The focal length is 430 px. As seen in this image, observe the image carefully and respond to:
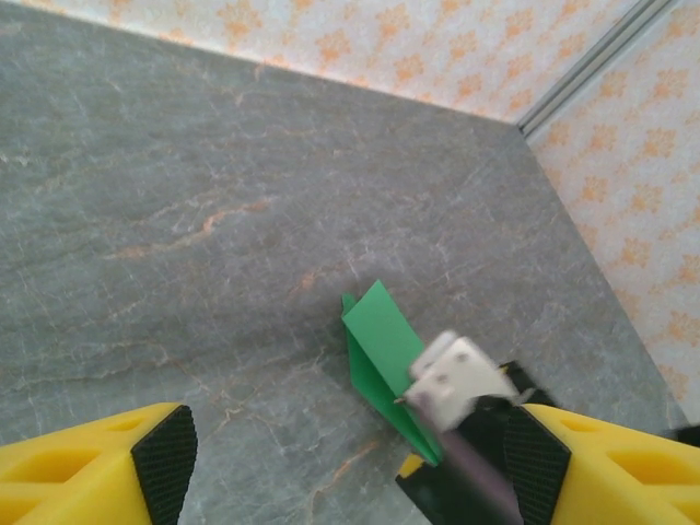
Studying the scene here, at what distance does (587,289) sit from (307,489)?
0.56 m

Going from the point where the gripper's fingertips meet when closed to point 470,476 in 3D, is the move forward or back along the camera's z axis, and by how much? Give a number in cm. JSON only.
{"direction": "forward", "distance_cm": 8.8}

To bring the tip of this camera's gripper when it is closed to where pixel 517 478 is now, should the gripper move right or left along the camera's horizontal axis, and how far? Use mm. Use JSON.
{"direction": "right", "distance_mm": 35}

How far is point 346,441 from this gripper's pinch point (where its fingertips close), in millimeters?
309

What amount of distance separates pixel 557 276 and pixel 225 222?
0.51m

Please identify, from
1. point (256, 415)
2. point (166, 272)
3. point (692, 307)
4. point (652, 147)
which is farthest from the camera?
point (652, 147)

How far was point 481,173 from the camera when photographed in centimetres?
71.7

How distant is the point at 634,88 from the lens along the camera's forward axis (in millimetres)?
754

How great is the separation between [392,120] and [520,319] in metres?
0.35

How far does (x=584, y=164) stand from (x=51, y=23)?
0.87m

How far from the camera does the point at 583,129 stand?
833 millimetres

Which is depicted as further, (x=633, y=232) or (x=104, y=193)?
(x=633, y=232)

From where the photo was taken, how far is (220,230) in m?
0.43

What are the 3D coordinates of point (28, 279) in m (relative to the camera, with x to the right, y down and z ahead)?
(-0.243, 0.012, 0.328)

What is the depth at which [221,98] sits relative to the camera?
0.53 metres

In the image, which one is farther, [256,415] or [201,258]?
[201,258]

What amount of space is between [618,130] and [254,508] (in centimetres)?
84.6

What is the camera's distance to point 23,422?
0.931ft

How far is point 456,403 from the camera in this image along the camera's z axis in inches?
10.37

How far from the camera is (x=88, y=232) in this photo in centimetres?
36.7

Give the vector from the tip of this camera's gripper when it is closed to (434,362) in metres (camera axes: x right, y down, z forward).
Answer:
(0.056, 0.029, 0.181)

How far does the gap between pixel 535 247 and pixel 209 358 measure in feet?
1.74

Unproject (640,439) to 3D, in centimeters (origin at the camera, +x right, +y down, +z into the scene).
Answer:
(5.0, 3.0, 7.2)

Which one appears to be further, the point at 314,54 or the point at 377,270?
the point at 314,54

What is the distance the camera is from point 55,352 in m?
0.31

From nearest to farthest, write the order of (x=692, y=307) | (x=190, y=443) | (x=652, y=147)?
(x=190, y=443)
(x=692, y=307)
(x=652, y=147)

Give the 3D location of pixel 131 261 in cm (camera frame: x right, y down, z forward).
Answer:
(-18.5, -0.1, 37.2)
